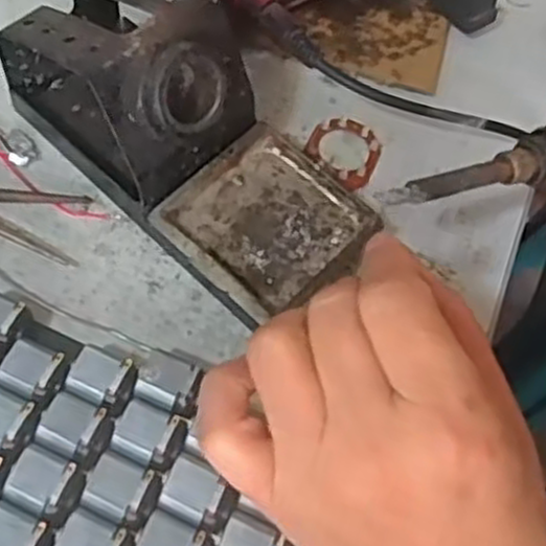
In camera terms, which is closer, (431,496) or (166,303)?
(431,496)

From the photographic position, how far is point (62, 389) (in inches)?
11.30

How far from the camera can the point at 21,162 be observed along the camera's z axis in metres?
0.342

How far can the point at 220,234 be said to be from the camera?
1.074ft

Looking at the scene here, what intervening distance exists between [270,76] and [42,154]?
118 mm

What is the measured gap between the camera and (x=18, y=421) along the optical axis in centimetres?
27.7

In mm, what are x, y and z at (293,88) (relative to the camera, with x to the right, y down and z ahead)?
(10, -91, 382)

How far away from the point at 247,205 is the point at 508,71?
0.539ft

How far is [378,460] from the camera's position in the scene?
8.74 inches

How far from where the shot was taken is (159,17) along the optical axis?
294 millimetres

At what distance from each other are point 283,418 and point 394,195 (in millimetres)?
91

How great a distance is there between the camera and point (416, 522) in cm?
22.6

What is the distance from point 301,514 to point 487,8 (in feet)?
0.907

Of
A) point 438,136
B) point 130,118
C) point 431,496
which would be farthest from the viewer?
point 438,136

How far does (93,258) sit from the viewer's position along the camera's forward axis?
1.074ft

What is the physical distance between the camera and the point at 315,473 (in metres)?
0.234

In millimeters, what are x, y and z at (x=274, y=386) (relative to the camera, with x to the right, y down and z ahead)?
(0, 31, 236)

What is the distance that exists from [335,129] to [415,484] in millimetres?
193

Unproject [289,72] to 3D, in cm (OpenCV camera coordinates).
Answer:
(0.8, -9.9, 38.4)

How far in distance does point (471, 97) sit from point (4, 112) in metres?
0.223

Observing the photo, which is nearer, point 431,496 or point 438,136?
point 431,496

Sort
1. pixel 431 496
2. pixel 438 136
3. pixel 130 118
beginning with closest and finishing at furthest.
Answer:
pixel 431 496 < pixel 130 118 < pixel 438 136
